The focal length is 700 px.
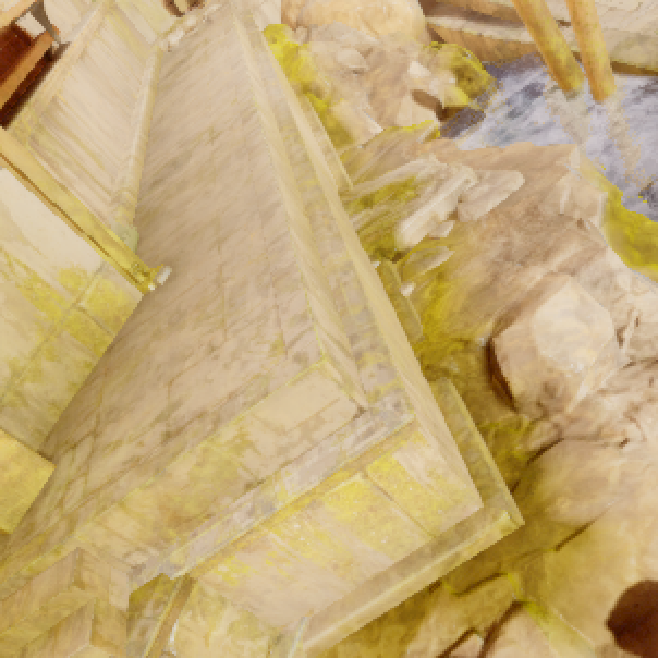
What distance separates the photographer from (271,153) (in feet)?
21.7

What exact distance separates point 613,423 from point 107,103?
8.27 m

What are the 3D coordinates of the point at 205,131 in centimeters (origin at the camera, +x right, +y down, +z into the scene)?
(-124, -206, 852)

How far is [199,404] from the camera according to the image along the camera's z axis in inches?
158

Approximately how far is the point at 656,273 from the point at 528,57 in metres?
7.15

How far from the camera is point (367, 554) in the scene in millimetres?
4030

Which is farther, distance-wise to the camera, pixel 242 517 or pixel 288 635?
pixel 288 635

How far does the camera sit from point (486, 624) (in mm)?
3661

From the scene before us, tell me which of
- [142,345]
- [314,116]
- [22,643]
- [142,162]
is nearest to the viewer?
[22,643]

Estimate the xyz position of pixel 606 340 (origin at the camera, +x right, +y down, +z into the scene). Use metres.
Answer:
(1.88, 0.08, 4.49)

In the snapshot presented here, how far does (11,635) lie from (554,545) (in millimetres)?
2926

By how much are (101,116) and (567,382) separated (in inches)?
284

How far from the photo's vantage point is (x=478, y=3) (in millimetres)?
13670

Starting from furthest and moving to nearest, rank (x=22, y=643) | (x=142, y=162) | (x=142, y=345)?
1. (x=142, y=162)
2. (x=142, y=345)
3. (x=22, y=643)

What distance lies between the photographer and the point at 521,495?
4.06 meters

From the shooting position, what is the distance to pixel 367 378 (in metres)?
3.93

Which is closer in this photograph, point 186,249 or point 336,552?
point 336,552

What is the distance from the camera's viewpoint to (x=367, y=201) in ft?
25.7

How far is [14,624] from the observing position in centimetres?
373

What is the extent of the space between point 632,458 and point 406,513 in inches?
55.0

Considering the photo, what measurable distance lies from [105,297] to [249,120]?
2850 millimetres

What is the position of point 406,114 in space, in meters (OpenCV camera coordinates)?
(1.39, -3.41, 12.14)

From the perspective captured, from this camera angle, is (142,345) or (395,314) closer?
(142,345)
